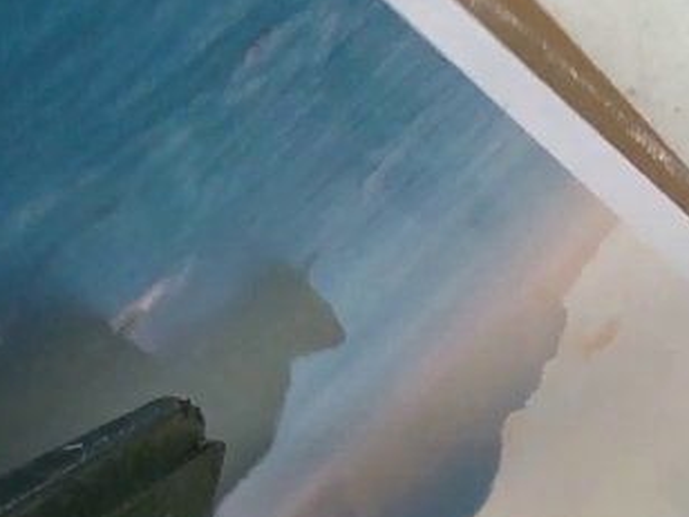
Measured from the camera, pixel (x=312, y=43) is 13.3 inches away.
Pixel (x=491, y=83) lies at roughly 13.2 inches from the camera.
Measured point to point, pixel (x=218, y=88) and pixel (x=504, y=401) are 5.6 inches apart.
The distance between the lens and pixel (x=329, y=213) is 13.0 inches.
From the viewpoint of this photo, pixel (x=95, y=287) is 13.0 inches away.
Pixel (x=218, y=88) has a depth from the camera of 13.3 inches.
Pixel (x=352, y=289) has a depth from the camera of 12.9 inches.
